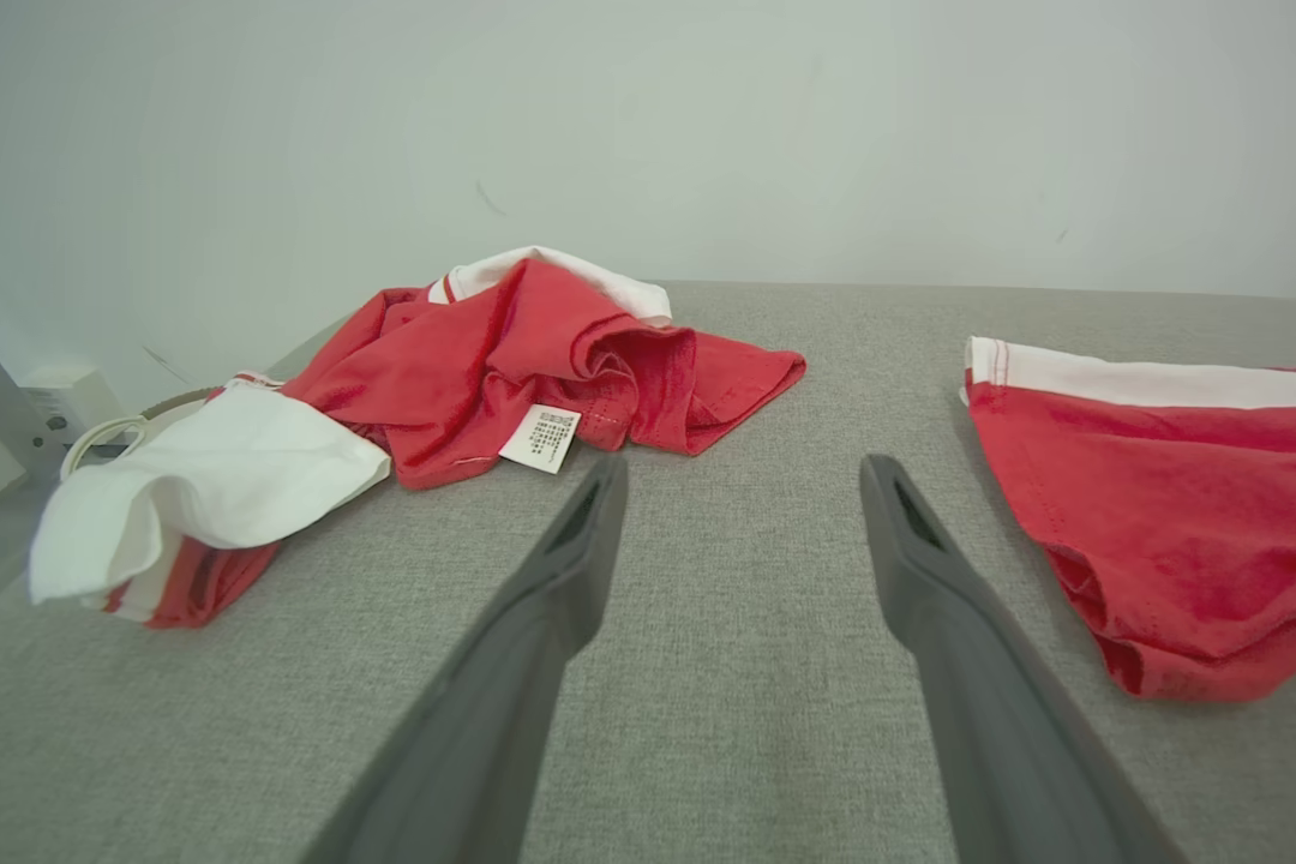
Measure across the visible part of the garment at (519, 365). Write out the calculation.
Real size: about 19.1 cm
Edges: (285, 395), (727, 339)
Apparent size = sqrt((727 - 285)^2 + (395 - 339)^2) = 446 px
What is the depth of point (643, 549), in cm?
19.6
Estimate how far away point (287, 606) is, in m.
0.184
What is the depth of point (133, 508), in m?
0.147
